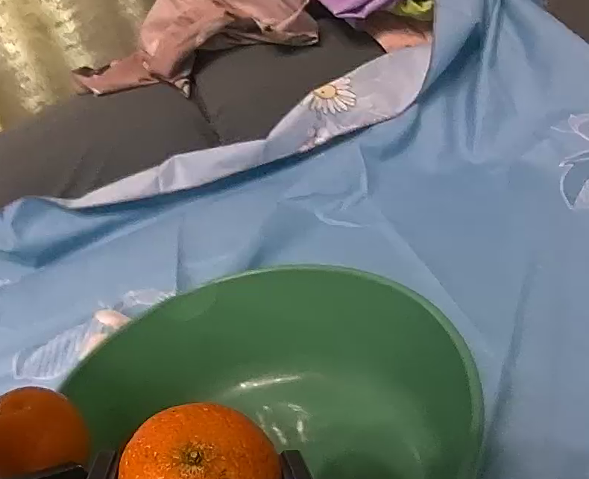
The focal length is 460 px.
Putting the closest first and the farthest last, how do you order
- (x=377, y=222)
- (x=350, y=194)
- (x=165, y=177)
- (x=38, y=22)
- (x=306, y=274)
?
(x=306, y=274), (x=377, y=222), (x=350, y=194), (x=165, y=177), (x=38, y=22)

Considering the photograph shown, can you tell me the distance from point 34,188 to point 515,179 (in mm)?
616

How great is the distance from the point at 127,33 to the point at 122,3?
0.248 ft

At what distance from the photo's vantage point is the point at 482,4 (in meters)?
0.520

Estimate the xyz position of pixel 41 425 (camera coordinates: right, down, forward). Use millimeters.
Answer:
(-86, 62, 130)

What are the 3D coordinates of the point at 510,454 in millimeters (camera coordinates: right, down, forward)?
(119, 103, 205)

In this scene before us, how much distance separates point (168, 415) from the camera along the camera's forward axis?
103mm

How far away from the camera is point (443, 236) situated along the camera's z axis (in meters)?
0.409

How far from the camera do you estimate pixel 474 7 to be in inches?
20.32

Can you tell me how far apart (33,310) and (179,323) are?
0.958 ft

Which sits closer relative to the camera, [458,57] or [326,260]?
[326,260]

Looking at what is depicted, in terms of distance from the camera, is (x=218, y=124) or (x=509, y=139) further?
(x=218, y=124)

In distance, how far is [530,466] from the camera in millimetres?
195

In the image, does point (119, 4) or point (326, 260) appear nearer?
point (326, 260)

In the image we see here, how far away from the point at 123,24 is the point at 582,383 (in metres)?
1.050

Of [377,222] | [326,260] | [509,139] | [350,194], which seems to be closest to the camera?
[326,260]

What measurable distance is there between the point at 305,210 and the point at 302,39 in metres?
0.292

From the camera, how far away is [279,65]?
614mm

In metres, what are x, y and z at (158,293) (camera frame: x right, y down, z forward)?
(-0.123, 0.048, 0.401)

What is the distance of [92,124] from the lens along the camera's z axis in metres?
0.601

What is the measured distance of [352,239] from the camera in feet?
1.404

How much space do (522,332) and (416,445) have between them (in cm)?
12.8

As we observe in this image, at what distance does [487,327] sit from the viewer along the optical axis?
0.294m
